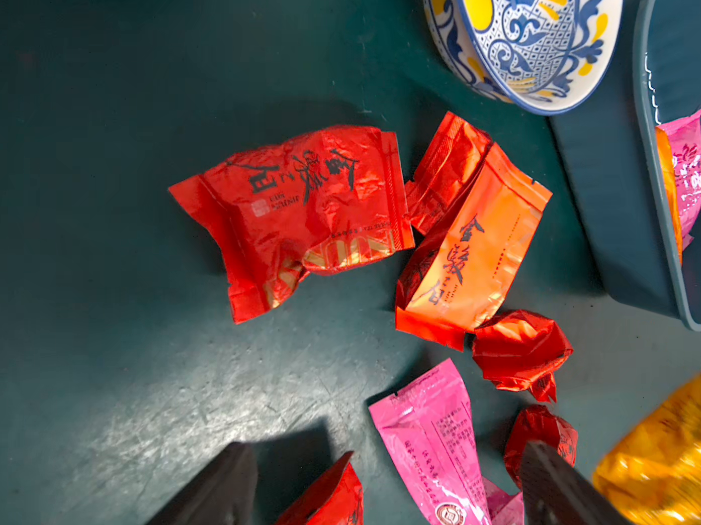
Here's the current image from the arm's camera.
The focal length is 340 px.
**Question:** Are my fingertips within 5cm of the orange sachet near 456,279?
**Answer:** no

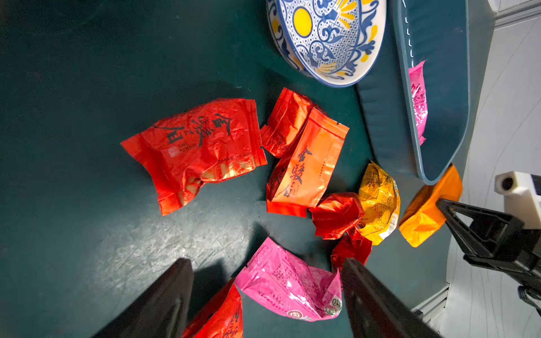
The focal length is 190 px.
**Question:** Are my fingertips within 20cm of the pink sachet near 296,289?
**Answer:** yes

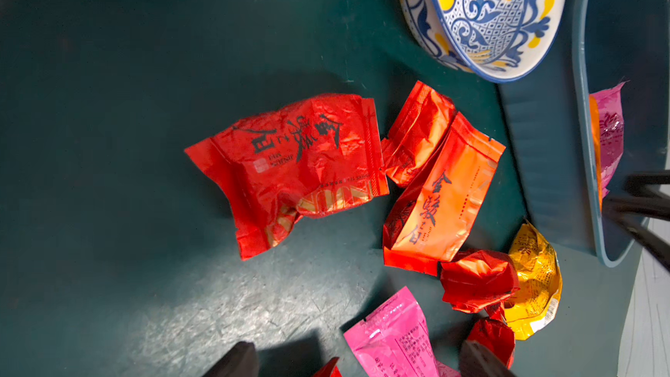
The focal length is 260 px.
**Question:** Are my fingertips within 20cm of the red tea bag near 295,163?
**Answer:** yes

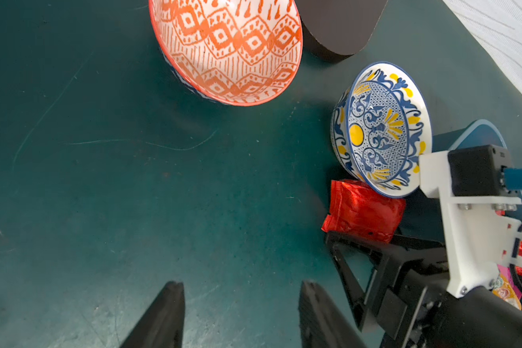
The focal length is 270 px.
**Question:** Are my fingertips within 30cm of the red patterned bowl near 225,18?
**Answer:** yes

